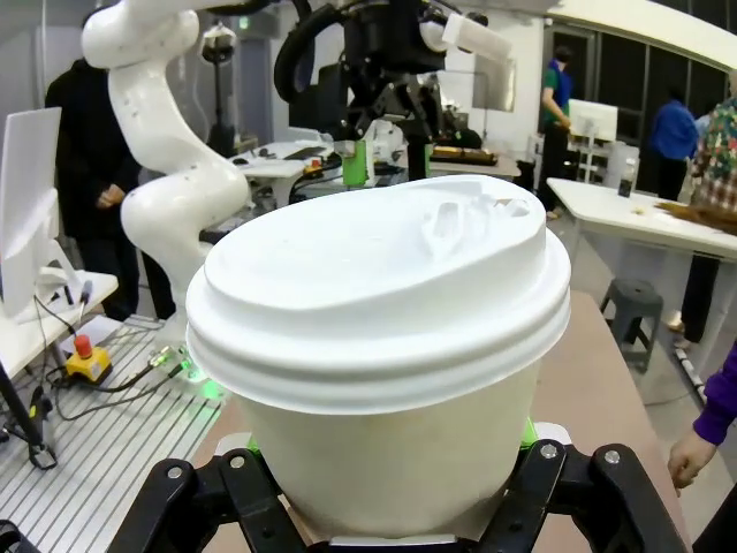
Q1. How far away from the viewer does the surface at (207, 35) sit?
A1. 5.8 feet.

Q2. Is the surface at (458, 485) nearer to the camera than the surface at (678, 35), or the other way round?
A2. The surface at (458, 485).

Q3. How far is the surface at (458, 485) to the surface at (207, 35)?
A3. 7.6 feet.

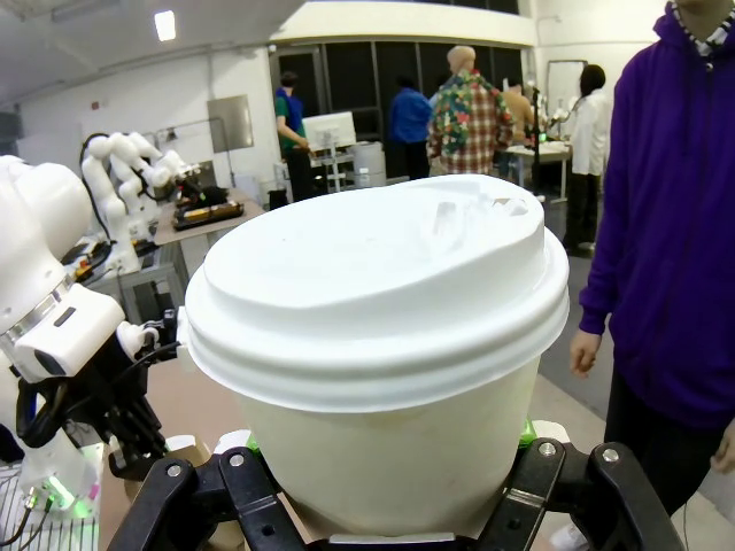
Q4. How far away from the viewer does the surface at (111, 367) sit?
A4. 0.9 feet.

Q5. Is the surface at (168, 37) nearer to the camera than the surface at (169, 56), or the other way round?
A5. The surface at (168, 37).

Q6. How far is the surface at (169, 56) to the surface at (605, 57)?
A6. 21.3 feet.

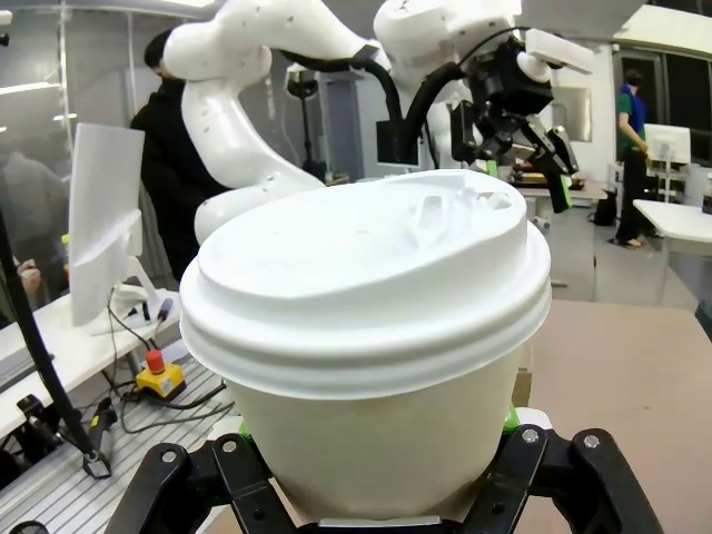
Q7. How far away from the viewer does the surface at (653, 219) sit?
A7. 4.0 feet.

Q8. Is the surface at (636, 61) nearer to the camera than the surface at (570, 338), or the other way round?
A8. The surface at (570, 338).

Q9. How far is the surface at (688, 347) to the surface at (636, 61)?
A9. 19.8 feet.

